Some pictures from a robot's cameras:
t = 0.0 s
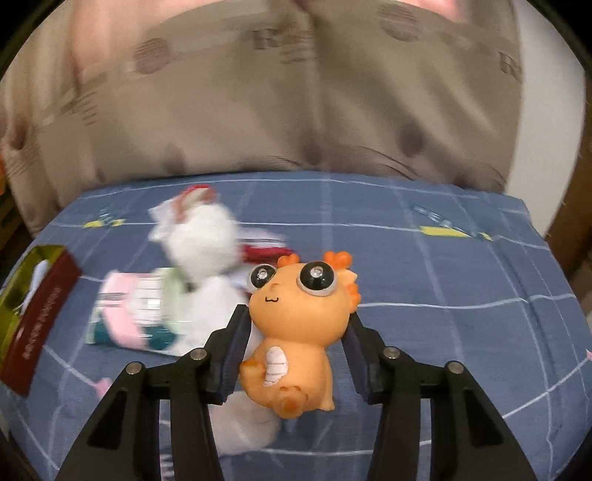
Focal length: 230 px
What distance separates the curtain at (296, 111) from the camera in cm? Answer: 31.6 cm.
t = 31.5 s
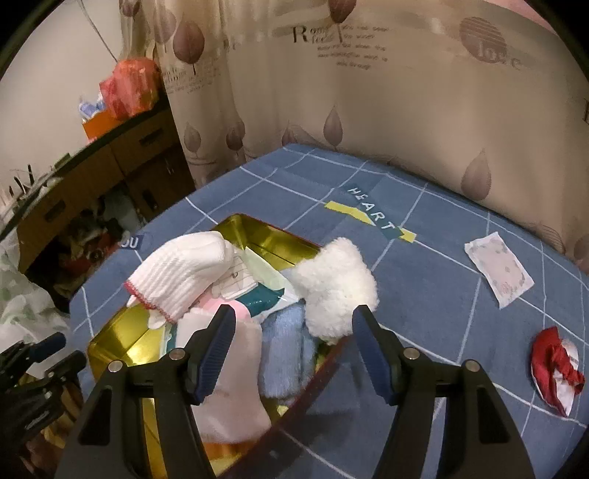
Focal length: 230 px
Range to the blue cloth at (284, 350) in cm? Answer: 14.5 cm.
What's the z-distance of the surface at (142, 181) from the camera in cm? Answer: 65.4 cm.
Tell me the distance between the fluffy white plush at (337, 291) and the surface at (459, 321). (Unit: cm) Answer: 14.9 cm.
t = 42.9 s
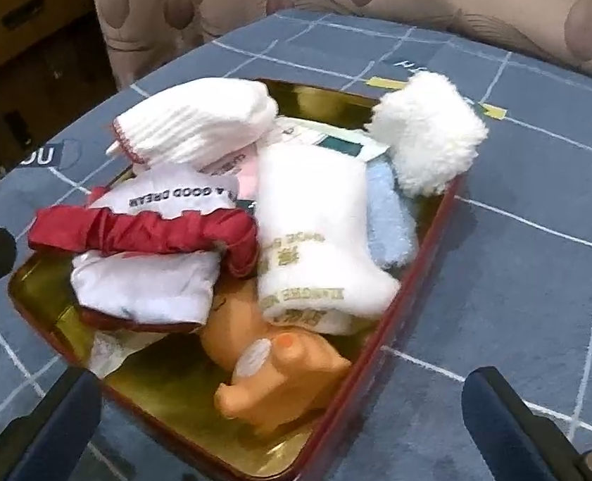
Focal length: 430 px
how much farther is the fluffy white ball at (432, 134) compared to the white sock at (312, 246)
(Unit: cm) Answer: 4.7 cm.
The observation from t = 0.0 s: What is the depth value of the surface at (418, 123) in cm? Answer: 30.8 cm.
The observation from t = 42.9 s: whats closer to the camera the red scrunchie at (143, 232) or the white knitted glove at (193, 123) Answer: The red scrunchie.
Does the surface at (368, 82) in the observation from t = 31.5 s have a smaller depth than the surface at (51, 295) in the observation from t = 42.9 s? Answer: No.
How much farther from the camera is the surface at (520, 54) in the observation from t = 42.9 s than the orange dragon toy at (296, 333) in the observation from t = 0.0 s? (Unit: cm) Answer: 32.7 cm.
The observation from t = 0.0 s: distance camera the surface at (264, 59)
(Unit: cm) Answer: 26.4 cm.
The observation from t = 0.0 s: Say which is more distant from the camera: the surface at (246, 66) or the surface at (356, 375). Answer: The surface at (246, 66).
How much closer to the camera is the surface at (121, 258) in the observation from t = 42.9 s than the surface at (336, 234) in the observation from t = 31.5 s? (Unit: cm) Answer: 11.4 cm.
